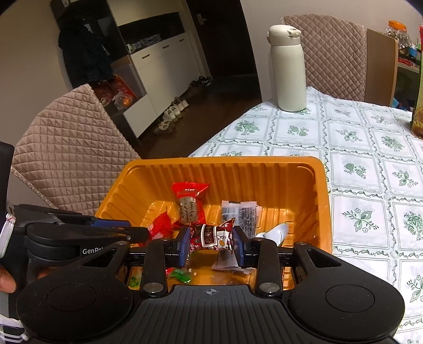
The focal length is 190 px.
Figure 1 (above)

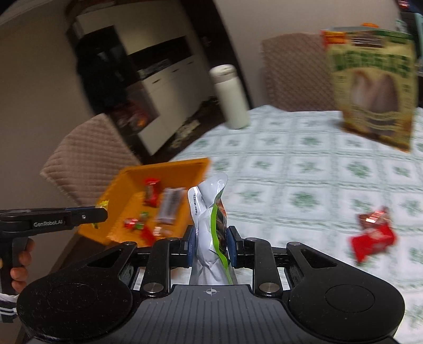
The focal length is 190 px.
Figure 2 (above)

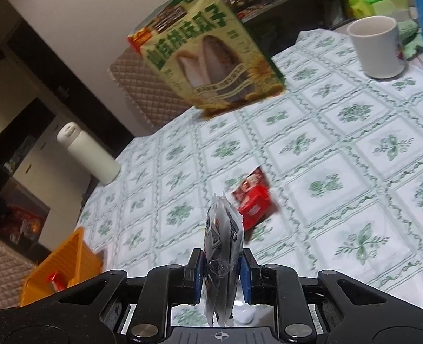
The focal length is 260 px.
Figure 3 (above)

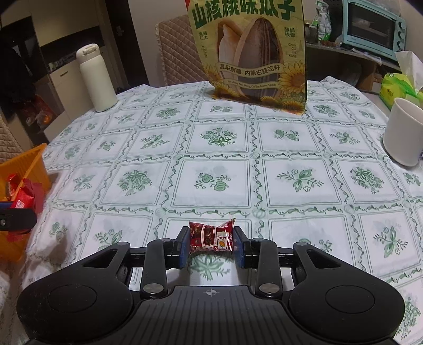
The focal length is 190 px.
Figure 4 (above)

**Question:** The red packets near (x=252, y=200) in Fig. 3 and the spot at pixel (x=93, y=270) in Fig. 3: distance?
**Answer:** The 3D distance between the red packets near (x=252, y=200) in Fig. 3 and the spot at pixel (x=93, y=270) in Fig. 3 comes to 11.9 inches.

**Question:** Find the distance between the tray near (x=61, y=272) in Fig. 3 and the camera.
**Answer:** Looking through the camera, the tray near (x=61, y=272) in Fig. 3 is about 17.8 inches away.

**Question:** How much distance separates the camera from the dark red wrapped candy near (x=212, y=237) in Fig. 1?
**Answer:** Looking through the camera, the dark red wrapped candy near (x=212, y=237) in Fig. 1 is about 5.5 inches away.

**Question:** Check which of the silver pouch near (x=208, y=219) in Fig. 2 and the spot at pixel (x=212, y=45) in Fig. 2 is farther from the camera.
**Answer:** Depth comparison of the silver pouch near (x=208, y=219) in Fig. 2 and the spot at pixel (x=212, y=45) in Fig. 2: the farther is the spot at pixel (x=212, y=45) in Fig. 2.

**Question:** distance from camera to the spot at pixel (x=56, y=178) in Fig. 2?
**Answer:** The spot at pixel (x=56, y=178) in Fig. 2 lies at roughly 26.4 inches from the camera.

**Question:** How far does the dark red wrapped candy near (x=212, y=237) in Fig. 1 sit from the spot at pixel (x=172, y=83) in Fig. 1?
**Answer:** A string stretched from the spot at pixel (x=172, y=83) in Fig. 1 to the dark red wrapped candy near (x=212, y=237) in Fig. 1 would measure 97.8 inches.

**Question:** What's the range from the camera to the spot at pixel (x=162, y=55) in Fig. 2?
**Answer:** Looking through the camera, the spot at pixel (x=162, y=55) in Fig. 2 is about 87.3 inches away.

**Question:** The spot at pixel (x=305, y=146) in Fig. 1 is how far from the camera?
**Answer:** The camera sees the spot at pixel (x=305, y=146) in Fig. 1 at a depth of 12.0 inches.

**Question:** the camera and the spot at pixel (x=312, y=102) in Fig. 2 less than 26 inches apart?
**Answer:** no

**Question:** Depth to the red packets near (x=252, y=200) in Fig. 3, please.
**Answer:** Seen from the camera, the red packets near (x=252, y=200) in Fig. 3 lies at a depth of 11.5 inches.

